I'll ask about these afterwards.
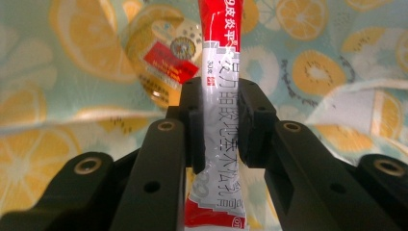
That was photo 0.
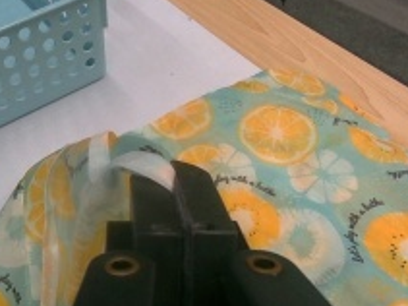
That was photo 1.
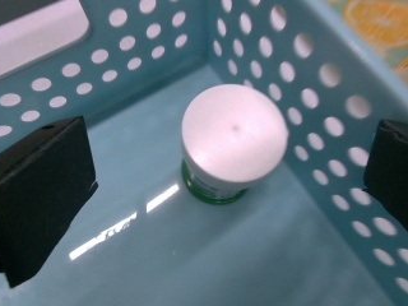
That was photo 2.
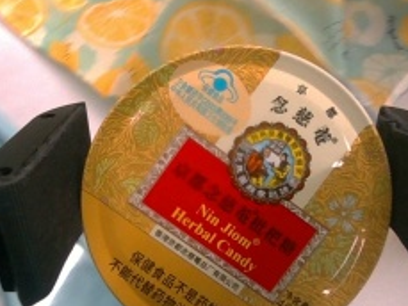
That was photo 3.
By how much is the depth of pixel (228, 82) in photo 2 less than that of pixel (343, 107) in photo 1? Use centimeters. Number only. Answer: 18.0
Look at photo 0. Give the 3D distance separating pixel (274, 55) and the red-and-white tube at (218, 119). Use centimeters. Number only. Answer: 12.4
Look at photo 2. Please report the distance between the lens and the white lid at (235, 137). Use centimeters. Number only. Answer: 10.2
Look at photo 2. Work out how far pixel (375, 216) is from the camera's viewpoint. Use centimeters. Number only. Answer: 11.5
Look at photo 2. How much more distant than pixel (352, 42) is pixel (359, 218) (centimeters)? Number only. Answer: 3.9
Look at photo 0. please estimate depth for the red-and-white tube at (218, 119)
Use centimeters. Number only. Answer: 8.9
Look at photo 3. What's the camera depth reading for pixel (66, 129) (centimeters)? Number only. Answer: 8.4
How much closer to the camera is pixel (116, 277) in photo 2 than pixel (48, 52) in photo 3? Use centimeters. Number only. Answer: 12.1
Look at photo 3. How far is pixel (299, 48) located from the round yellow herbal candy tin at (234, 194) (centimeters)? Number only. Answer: 23.2
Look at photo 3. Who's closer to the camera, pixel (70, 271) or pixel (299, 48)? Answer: pixel (70, 271)
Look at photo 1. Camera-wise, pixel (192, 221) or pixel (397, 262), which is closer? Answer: pixel (192, 221)
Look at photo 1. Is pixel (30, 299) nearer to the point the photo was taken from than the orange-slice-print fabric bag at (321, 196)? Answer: Yep
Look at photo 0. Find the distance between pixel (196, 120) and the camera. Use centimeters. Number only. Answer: 8.0
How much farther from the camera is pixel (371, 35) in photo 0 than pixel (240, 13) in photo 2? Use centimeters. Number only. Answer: 4.8
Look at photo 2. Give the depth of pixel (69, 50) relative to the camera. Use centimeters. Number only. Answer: 12.5
